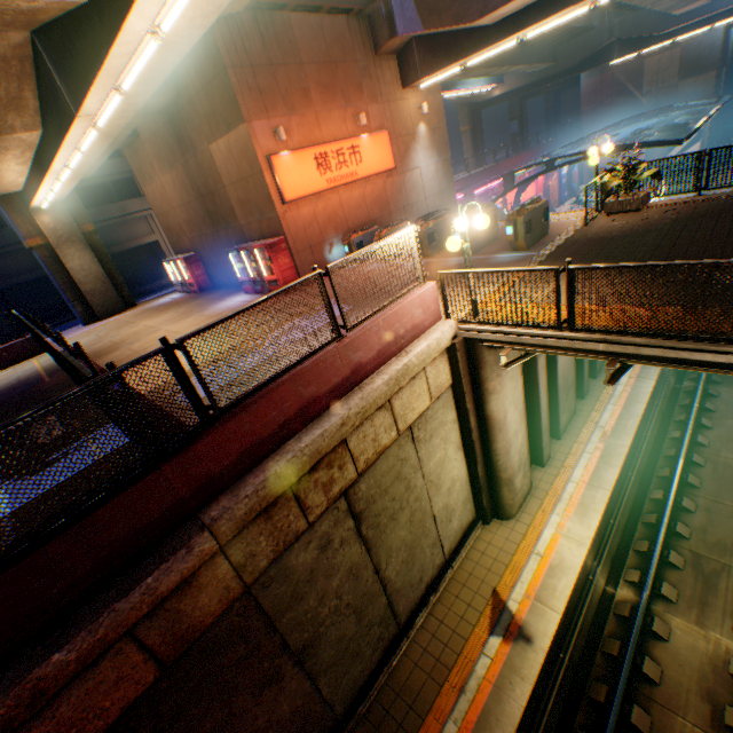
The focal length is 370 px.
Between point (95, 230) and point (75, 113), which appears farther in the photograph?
point (95, 230)

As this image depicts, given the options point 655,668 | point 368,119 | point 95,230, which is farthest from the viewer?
point 95,230

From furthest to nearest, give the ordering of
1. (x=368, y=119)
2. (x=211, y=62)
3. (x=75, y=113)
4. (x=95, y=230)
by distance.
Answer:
(x=95, y=230) > (x=368, y=119) > (x=211, y=62) > (x=75, y=113)

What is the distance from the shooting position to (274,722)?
611cm

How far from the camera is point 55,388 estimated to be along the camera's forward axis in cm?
1182

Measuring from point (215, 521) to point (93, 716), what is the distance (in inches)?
91.4

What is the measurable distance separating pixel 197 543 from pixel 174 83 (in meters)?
16.6

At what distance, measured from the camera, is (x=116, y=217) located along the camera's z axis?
30188mm

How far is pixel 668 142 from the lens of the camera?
19.9 m

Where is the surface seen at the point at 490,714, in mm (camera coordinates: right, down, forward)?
(2397, 6706, 7070)

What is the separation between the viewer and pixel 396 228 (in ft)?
48.6

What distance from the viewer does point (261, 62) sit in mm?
12438

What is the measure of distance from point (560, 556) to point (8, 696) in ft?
33.6

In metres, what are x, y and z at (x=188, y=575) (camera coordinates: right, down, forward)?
(-2.17, 2.54, 4.46)

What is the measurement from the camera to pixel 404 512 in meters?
7.99

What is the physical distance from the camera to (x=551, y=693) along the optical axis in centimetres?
768

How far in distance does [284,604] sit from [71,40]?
10.9 meters

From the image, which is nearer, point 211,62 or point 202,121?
point 211,62

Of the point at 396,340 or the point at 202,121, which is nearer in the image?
the point at 396,340

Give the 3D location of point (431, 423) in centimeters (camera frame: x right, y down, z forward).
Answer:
(144, 126, 817)

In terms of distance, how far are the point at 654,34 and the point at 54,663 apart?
5001 centimetres

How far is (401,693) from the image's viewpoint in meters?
7.70

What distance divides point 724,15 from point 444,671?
48833 millimetres
